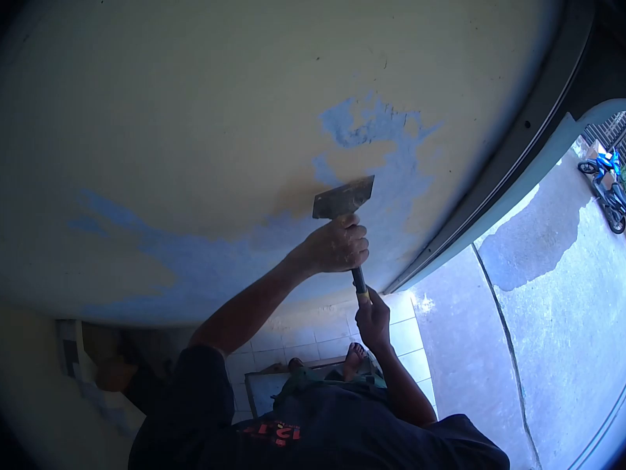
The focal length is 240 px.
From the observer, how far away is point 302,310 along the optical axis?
2.196 metres

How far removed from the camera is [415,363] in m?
1.799

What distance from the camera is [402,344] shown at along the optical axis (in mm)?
1893

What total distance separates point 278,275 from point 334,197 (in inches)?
6.07

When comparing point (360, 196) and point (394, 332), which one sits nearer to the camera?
point (360, 196)

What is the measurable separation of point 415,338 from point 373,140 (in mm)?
2123

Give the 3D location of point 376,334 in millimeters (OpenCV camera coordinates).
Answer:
(122, 193, 426)

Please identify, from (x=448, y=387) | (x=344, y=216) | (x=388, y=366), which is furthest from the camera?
(x=448, y=387)

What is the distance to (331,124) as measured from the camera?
9.71 inches

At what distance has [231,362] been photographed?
2.011 meters

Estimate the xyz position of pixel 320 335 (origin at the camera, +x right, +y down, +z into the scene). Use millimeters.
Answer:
(63, 930, 2097)

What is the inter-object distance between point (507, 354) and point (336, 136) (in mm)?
2956

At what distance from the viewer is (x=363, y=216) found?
50.2 cm

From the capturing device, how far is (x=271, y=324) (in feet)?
7.244

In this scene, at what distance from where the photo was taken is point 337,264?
381 millimetres

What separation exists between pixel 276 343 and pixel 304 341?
0.280 metres

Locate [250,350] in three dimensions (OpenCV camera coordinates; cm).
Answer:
(-61.5, 112.0, 209.7)

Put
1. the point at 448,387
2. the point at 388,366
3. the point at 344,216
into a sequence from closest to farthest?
the point at 344,216, the point at 388,366, the point at 448,387

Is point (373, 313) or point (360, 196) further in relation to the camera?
point (373, 313)

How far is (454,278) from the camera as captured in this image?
2176 millimetres

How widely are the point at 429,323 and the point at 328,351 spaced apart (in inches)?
39.77

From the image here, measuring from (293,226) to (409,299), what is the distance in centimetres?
195.6

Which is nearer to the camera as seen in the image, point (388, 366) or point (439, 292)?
point (388, 366)
